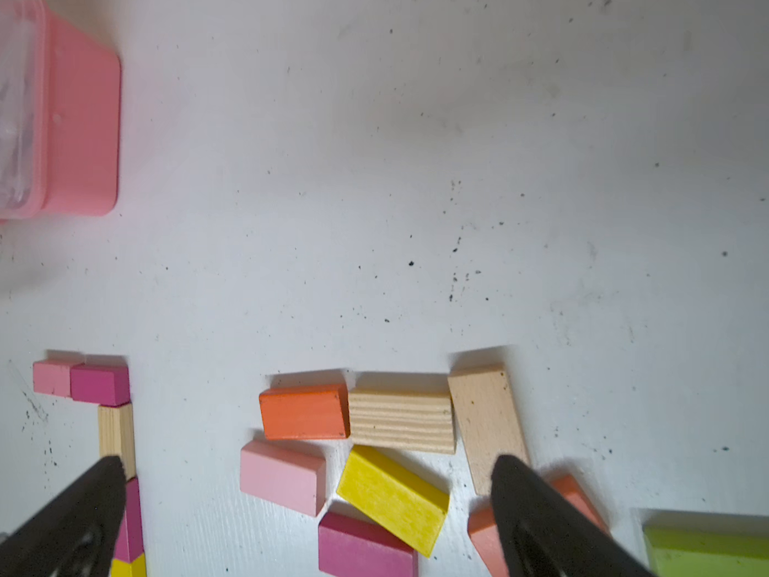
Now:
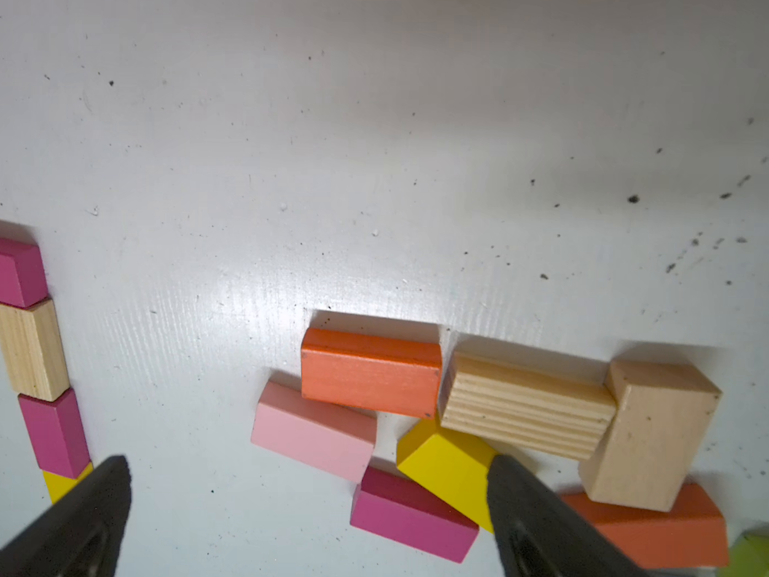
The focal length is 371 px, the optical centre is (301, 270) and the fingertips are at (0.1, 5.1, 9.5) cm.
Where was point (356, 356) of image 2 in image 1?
[290, 396]
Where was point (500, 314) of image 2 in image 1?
[373, 352]
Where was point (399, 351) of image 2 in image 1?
[316, 389]
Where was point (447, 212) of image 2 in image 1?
[324, 294]
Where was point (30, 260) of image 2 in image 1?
[122, 374]
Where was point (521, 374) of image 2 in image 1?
[391, 390]
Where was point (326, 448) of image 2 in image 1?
[286, 484]
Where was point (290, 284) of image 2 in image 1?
[254, 360]
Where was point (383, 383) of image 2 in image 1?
[309, 413]
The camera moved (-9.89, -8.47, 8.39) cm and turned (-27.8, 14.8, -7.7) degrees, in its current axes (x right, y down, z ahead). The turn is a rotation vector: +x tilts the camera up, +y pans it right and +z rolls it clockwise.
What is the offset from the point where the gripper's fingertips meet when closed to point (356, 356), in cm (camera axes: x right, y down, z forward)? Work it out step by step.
In image 1: (290, 396)
Lens distortion: small
Corrected for the turn = (290, 396) rotated by (27.8, -14.8, 7.7) degrees = (187, 203)
Shift in x = 187 - 356 = -169 px
Pixels from centre = 187 - 301 = -114 px
Depth = (focal length × move right - pixels from centre × move ahead) / shift = (371 × (-9.89) - (-114) × 8.39) / (-169) = (-3669.19 - (-956.46)) / (-169) = -2712.73 / (-169) = 16.1 cm
Right of the camera ≈ 2.3 cm
Down from the camera ≈ 3.4 cm
Offset = (right, down, depth) - fingertips = (2.3, 3.4, 16.1) - (0.1, 5.1, 9.5) = (2.2, -1.7, 6.6) cm
Would closing now pinch that exact spot? no
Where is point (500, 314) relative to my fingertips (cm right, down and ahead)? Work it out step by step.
In image 1: (373, 352)
Lens distortion: small
Corrected for the turn = (373, 352) rotated by (27.8, -14.8, 7.7) degrees = (276, 170)
Shift in x = 276 - 500 = -224 px
Pixels from centre = 276 - 301 = -25 px
Depth = (focal length × move right - pixels from centre × move ahead) / shift = (371 × (-9.89) - (-25) × 8.39) / (-224) = (-3669.19 - (-209.75)) / (-224) = -3459.44 / (-224) = 15.4 cm
Right of the camera = (x - centre x) × depth / focal length = (500 - 301) × 15.4 / 371 = 8.3 cm
Down from the camera = (y - centre y) × depth / focal length = (314 - 270) × 15.4 / 371 = 1.8 cm
Offset = (right, down, depth) - fingertips = (8.3, 1.8, 15.4) - (0.1, 5.1, 9.5) = (8.2, -3.3, 5.9) cm
Would closing now pinch that exact spot? no
